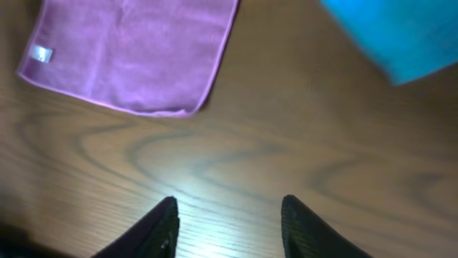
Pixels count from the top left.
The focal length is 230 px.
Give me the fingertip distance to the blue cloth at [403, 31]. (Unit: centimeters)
About 26.6cm straight-line.
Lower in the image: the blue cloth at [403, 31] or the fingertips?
The fingertips are lower in the image.
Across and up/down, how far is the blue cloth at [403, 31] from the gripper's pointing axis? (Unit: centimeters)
It's 18.0cm right and 6.3cm up.
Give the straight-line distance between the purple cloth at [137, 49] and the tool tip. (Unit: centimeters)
roughly 29.3cm
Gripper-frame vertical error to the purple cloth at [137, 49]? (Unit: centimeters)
Shift 3.8cm up.
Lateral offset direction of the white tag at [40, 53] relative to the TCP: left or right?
Left.
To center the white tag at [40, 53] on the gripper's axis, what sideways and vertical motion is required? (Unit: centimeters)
It's 29.2cm left and 2.8cm up in the gripper's frame.
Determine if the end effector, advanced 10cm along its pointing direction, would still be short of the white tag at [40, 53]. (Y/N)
Y.
